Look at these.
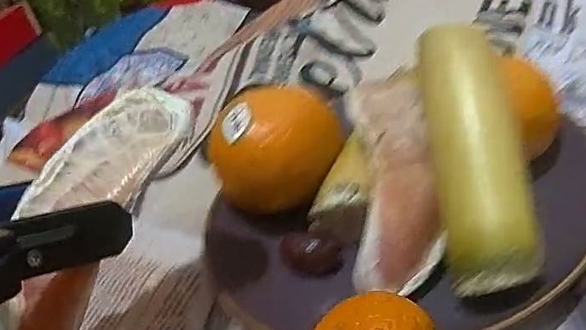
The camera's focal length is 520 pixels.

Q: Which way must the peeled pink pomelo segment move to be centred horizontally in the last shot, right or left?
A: left
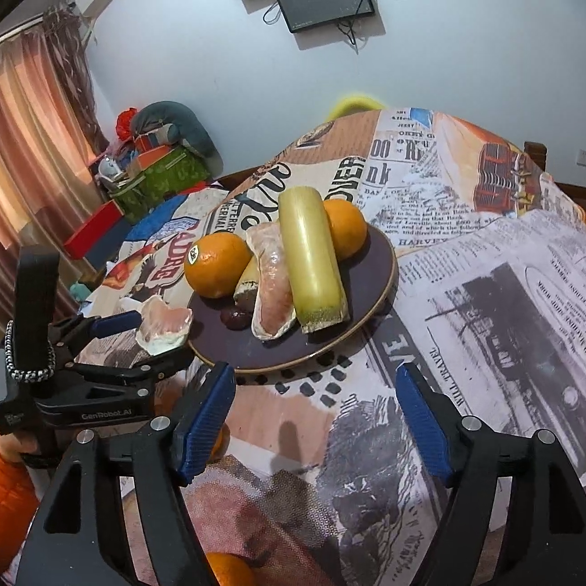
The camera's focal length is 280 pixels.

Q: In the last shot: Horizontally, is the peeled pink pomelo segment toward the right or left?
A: left
